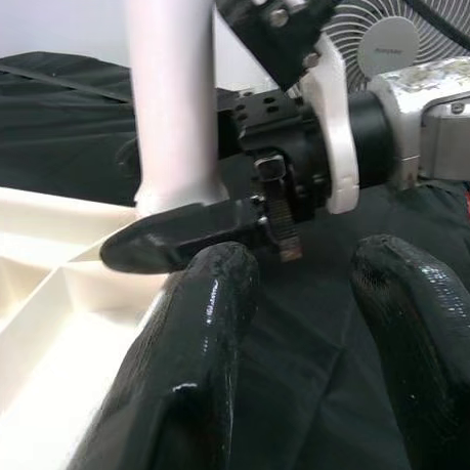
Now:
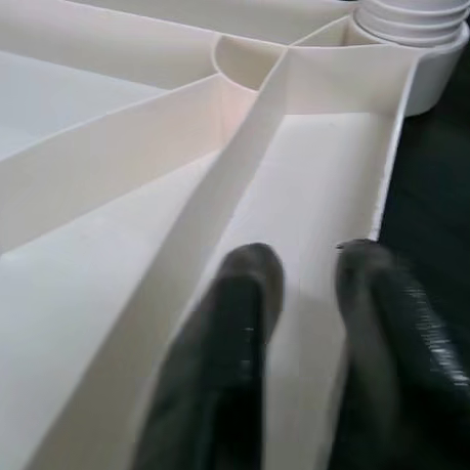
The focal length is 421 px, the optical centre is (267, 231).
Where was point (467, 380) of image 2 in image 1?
on the gripper
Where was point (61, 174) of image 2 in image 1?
out of view
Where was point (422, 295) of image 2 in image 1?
on the gripper
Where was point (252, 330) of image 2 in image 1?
on the gripper
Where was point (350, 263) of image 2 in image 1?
on the gripper
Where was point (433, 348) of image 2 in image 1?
on the gripper
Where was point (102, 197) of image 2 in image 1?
out of view
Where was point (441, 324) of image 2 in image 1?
on the gripper
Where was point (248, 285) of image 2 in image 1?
on the gripper
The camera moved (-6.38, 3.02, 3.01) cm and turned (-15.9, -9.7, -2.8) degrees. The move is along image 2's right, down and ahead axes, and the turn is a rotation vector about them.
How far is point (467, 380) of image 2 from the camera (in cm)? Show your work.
Same point in image 1: it moves with the camera, so can't triangulate
Depth by eye: about 5.7 cm
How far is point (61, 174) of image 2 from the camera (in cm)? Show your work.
Same point in image 1: out of view, so can't triangulate
Depth by eye: about 14.9 cm
